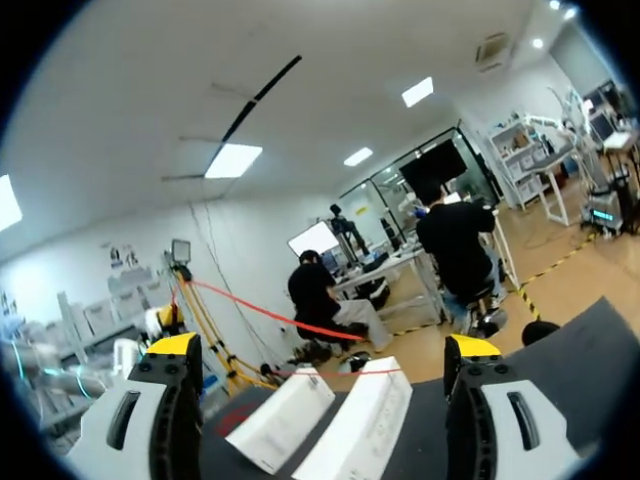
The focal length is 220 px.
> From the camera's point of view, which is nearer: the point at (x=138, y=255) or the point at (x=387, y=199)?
The point at (x=138, y=255).
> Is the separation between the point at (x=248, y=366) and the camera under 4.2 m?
Yes.
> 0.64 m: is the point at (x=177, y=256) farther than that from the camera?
Yes.
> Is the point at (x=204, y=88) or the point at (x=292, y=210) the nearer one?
The point at (x=204, y=88).
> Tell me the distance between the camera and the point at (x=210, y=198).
2.97 m.
